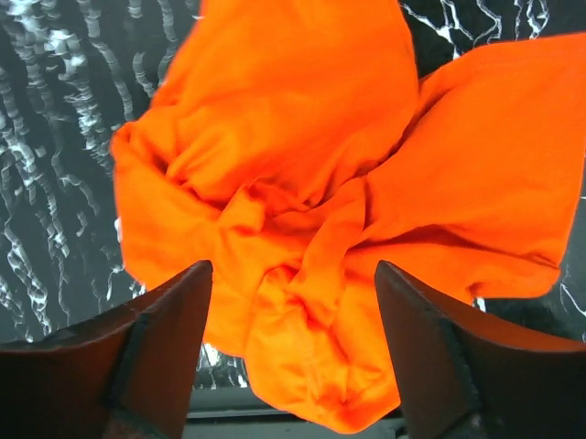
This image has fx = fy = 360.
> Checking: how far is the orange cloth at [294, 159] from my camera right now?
288 millimeters
